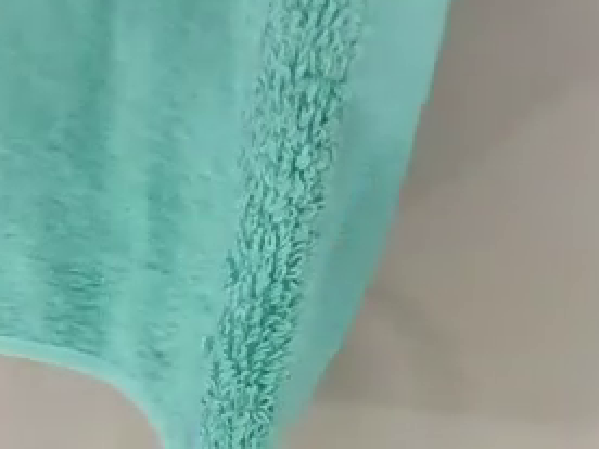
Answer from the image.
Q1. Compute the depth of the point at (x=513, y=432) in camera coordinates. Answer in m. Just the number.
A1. 0.246

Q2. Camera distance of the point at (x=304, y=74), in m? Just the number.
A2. 0.126

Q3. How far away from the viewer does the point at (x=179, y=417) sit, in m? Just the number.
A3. 0.257

